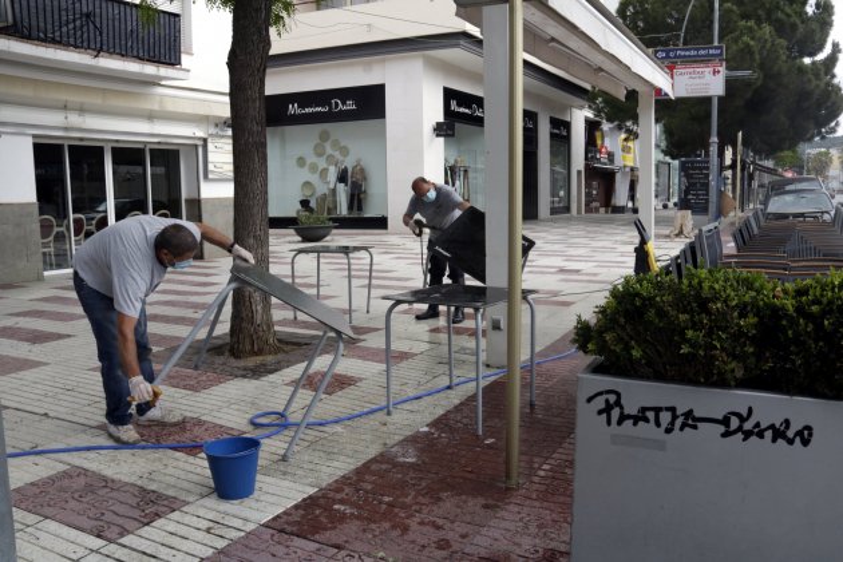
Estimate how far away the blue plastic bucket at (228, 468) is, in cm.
367.0
